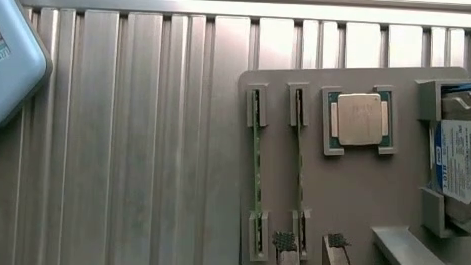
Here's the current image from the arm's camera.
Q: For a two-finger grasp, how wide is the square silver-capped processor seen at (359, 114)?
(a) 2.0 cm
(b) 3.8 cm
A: b
